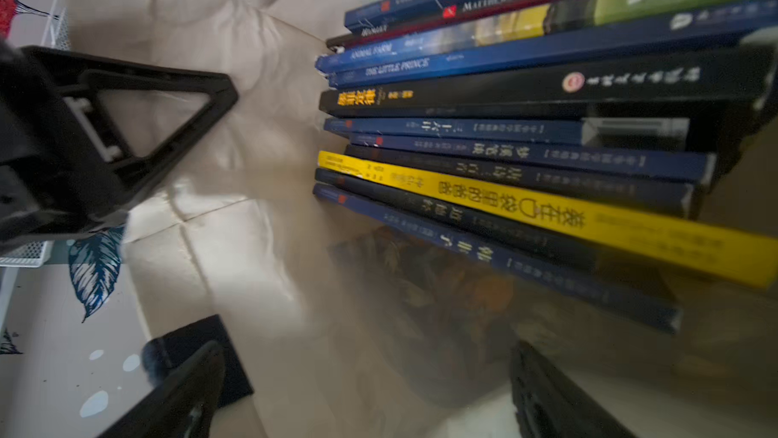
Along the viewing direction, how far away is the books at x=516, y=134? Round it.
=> around 13 cm
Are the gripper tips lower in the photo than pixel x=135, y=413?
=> no
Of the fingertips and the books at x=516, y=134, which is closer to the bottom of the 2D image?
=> the fingertips
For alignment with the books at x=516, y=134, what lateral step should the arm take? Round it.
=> right by 6 cm
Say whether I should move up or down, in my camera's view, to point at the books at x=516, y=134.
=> up
